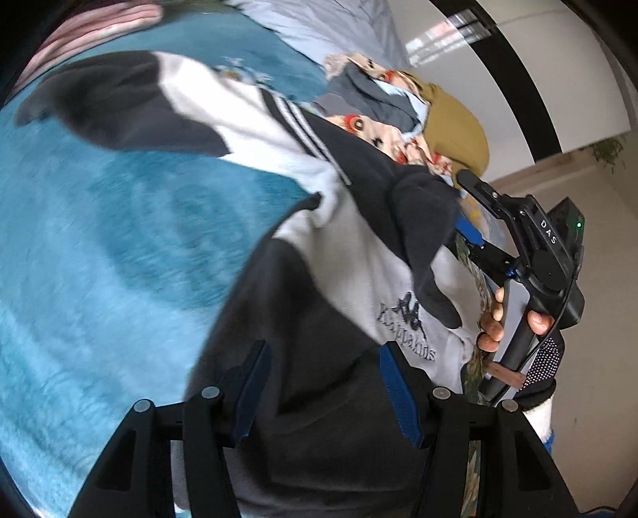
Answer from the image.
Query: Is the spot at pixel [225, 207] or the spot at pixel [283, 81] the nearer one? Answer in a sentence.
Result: The closer one is the spot at pixel [225, 207].
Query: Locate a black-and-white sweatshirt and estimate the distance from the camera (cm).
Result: [327, 255], 21.6 cm
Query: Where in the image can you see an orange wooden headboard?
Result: I'd need a view that shows the orange wooden headboard, and this one doesn't.
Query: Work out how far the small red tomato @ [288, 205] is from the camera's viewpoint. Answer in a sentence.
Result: The camera can't see the small red tomato from here.
